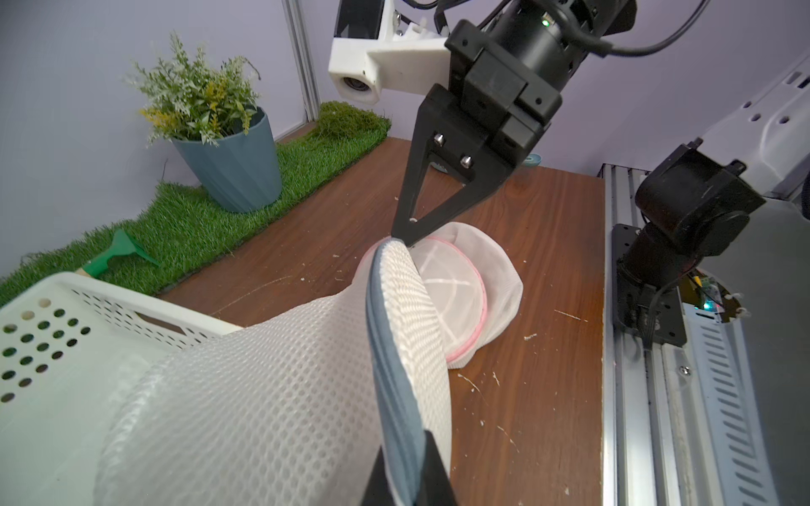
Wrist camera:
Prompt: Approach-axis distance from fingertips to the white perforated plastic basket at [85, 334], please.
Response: About 19.3 centimeters

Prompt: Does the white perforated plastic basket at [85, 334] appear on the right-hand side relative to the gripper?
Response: No

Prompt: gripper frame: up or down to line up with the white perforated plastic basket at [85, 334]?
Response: Down

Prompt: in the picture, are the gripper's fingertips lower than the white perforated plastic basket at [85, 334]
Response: Yes

